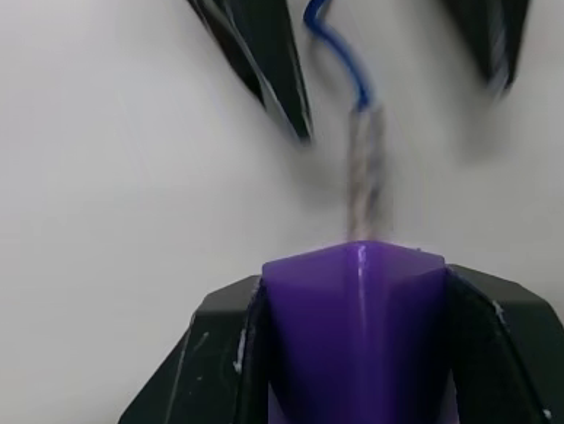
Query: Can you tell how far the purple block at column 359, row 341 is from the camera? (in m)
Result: It's roughly 0.075 m from the lens.
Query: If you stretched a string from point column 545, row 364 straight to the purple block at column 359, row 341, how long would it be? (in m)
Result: I get 0.023 m.
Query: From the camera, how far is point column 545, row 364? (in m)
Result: Maybe 0.063 m.
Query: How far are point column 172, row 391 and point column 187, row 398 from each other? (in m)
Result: Somewhere around 0.002 m.
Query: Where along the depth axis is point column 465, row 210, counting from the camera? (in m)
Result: That's 0.105 m.
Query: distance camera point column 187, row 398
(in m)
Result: Around 0.063 m.
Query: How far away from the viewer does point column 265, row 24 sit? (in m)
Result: Roughly 0.086 m.
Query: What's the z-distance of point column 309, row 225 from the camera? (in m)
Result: Roughly 0.106 m.
